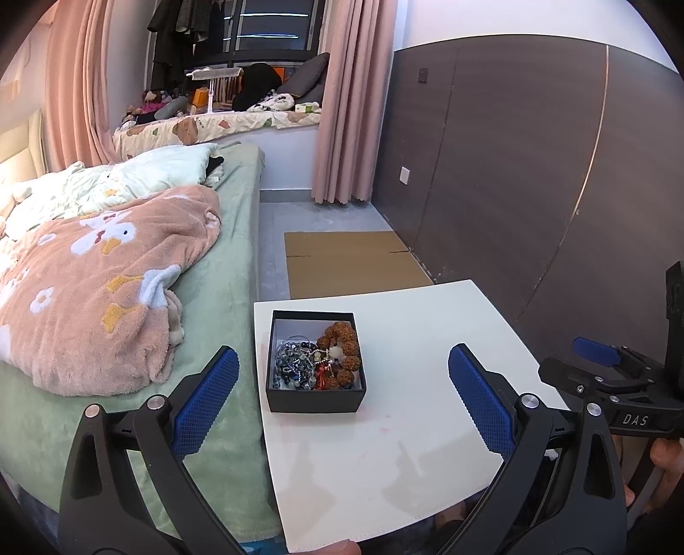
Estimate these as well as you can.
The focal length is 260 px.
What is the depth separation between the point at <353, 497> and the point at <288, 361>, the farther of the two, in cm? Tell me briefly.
Depth difference is 11.6 cm.
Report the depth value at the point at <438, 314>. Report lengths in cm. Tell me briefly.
Roughly 44.6 cm from the viewpoint.
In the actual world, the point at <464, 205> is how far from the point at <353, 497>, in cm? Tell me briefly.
It comes to 108.8 cm.
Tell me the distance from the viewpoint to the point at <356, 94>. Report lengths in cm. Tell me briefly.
Roughly 134.4 cm from the viewpoint.
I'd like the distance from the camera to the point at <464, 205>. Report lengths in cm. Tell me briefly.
Estimated at 100.9 cm.
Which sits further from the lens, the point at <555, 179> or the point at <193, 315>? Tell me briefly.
Probably the point at <555, 179>.
